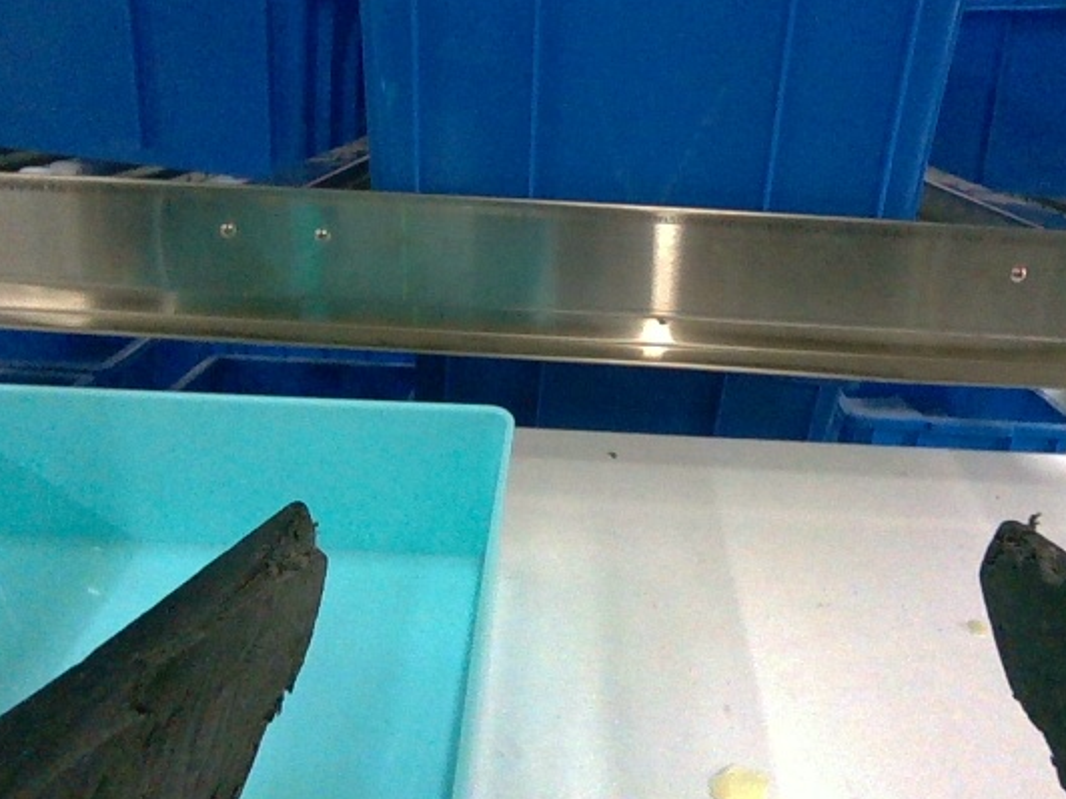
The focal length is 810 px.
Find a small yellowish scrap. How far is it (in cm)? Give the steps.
Pixel: (742, 787)
Endpoints: (710, 789), (772, 789)
Apparent size = 772 - 710 = 62 px
Physical size ~ 2.8 cm
Distance = focal length * physical size / apparent size = 810 * 2.8 / 62 = 36.6 cm
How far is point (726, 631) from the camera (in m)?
0.433
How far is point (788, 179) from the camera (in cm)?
47.4
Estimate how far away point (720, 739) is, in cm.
37.6
